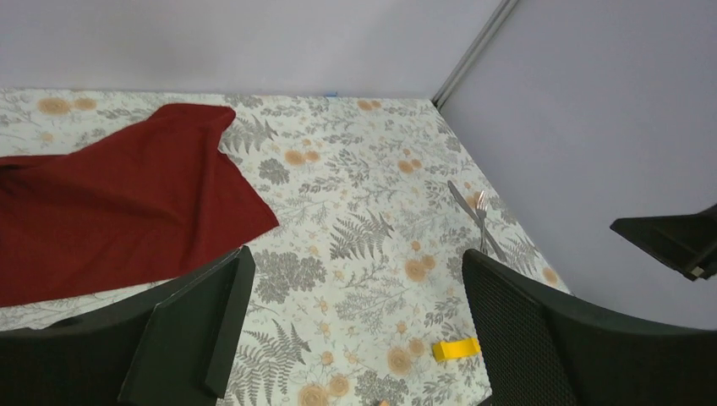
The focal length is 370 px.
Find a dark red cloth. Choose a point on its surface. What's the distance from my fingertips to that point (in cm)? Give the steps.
Where the fingertips would meet: at (354, 252), depth ≈ 14.9 cm
Dark red cloth: at (123, 211), depth ≈ 49.4 cm
Forward = object depth − fingertip depth = 49.4 − 14.9 = 34.5 cm
Right of the fingertips ≈ -32.3 cm
Down from the fingertips ≈ -1.2 cm
Distance = √(forward² + right² + down²) = √(34.5² + (-32.3)² + (-1.2)²) = 47.3 cm
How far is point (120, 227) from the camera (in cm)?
49.2
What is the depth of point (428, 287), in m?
0.66
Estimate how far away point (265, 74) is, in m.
0.75
